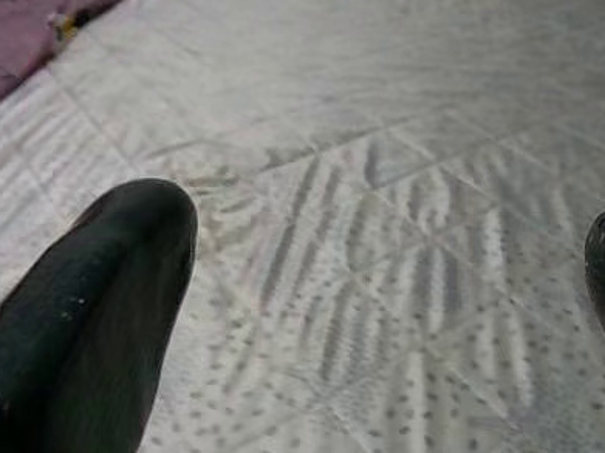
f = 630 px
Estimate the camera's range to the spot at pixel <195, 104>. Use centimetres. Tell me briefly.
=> Close to 83.8 centimeters.
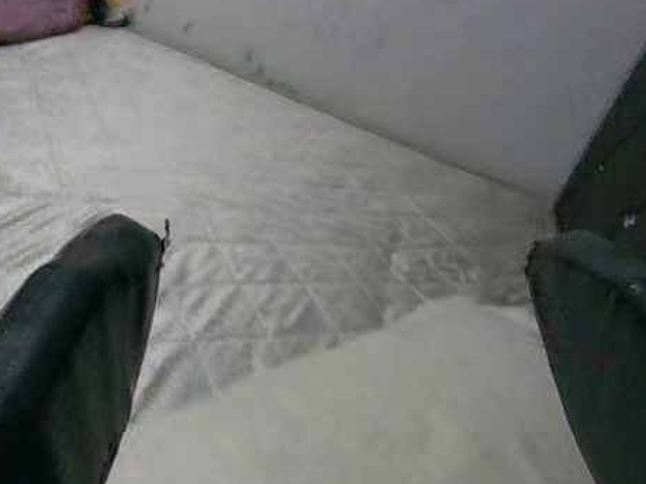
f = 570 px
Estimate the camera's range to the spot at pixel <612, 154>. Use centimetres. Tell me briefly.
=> Close to 114.1 centimeters.
